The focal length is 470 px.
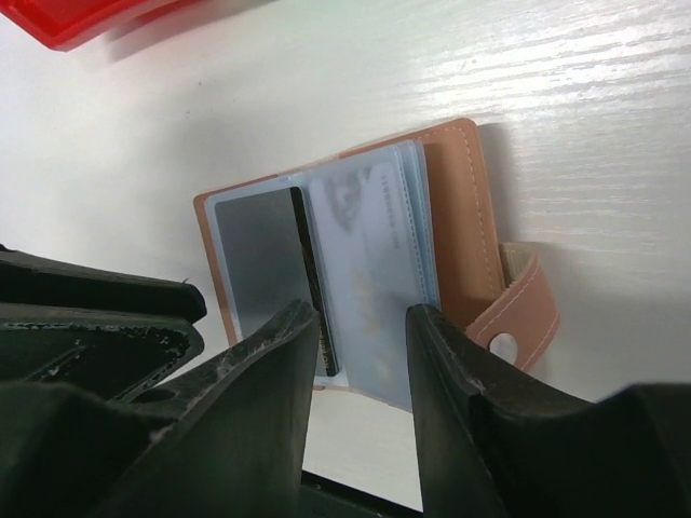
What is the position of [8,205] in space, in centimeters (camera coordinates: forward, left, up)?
(41.3, 29.1, 4.6)

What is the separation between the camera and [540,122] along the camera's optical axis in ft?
0.472

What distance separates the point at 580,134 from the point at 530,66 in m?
0.027

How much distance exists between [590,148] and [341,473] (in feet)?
0.623

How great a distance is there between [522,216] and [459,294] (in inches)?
1.33

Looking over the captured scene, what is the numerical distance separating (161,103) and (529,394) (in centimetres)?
24.7

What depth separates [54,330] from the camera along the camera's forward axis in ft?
0.499

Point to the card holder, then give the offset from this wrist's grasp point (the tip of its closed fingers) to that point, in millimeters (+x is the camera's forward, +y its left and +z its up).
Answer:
(454,206), offset (7, -32, 35)

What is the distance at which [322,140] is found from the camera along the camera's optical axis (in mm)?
197

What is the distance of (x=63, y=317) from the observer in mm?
153

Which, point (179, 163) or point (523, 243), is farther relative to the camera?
point (179, 163)

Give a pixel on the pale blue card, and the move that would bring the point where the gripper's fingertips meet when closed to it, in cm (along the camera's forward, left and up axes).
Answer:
[371, 248], offset (2.4, -0.5, 2.1)

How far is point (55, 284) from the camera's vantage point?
7.24 inches

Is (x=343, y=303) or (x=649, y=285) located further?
(x=343, y=303)

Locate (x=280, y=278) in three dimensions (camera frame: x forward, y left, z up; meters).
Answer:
(0.215, 0.030, -0.009)

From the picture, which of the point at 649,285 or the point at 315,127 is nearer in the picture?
the point at 649,285

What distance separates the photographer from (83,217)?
33.7 centimetres

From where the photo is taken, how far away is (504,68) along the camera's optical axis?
147 mm

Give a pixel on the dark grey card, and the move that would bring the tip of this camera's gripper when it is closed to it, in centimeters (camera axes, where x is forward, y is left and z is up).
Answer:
[255, 259], offset (7.4, 4.7, 1.7)

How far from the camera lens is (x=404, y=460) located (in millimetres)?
210
